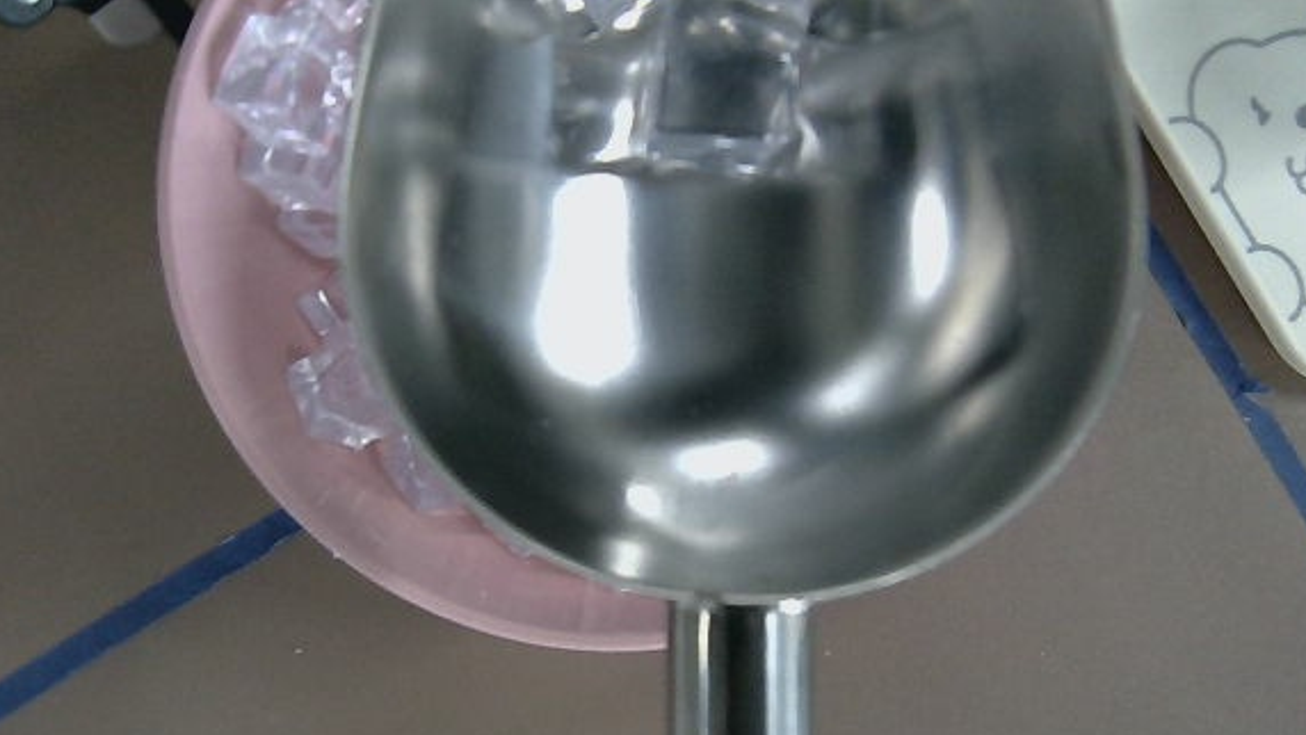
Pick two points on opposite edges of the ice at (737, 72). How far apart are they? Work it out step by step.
Actual span ≈ 1.8 cm
Opposite edges: (664, 62), (797, 80)
Span in pixels = sqrt((797 - 664)^2 + (80 - 62)^2) = 134 px
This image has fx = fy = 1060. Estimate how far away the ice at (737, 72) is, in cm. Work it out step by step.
Depth = focal length * actual span / span in pixels = 1060 * 1.8 / 134 = 14.2 cm
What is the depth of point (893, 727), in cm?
33.3
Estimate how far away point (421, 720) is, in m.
0.320
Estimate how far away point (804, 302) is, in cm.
14.3
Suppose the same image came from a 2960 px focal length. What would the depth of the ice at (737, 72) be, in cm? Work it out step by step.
Depth = focal length * actual span / span in pixels = 2960 * 1.8 / 134 = 39.8 cm
